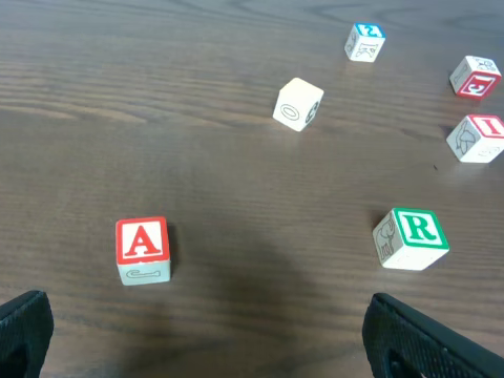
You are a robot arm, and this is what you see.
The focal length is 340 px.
1. If grasping right here misses the red-and-white block at (477,75), should the retry be further to the left or right in the camera view?
right
2. If the cube at (481,135) were pushed farther away from the gripper in the camera view, which side of the gripper would it end up on, left or right?
right
3. From the middle of the image, which direction, left or right, should a sideways sweep go so that it reaches the border having never met the red-and-white block at (477,75)?
left
4. From the camera's view, which side of the gripper is the cube at (481,135) not on, left or right?
left
